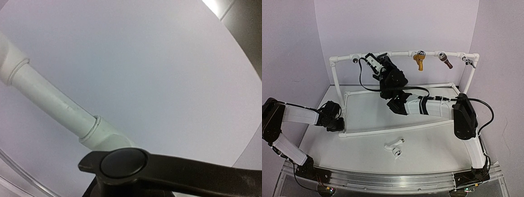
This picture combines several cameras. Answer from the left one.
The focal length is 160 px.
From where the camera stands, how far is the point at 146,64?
0.474 meters

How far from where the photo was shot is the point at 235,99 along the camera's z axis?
553 millimetres

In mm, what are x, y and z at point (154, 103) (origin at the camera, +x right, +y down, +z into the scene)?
(74, 17, 493)

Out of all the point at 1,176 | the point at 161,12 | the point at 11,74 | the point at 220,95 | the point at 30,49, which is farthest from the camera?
the point at 220,95

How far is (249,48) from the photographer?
1.901 feet

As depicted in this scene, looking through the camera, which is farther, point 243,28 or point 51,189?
point 243,28

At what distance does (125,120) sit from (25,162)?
0.398 metres

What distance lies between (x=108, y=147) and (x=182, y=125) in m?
0.439

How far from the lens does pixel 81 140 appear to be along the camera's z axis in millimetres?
137

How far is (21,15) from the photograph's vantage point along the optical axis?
379 mm

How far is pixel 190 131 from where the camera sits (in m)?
0.529

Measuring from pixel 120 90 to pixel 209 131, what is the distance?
1.234ft

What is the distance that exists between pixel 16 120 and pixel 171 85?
0.532 m

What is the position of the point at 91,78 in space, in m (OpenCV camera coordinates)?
(-0.118, -0.059, 0.450)

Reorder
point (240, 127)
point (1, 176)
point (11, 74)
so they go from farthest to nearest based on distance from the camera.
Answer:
point (240, 127) → point (1, 176) → point (11, 74)

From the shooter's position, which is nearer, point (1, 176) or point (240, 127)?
point (1, 176)

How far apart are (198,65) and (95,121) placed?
1.554 feet

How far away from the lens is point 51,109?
0.401ft

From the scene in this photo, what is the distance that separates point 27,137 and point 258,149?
0.959 meters

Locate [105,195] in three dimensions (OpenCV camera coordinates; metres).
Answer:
(-0.012, 0.044, 0.061)

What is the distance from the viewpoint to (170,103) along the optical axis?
0.503 meters

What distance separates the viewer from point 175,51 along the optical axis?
0.486 m

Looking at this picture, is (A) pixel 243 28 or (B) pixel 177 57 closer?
(B) pixel 177 57
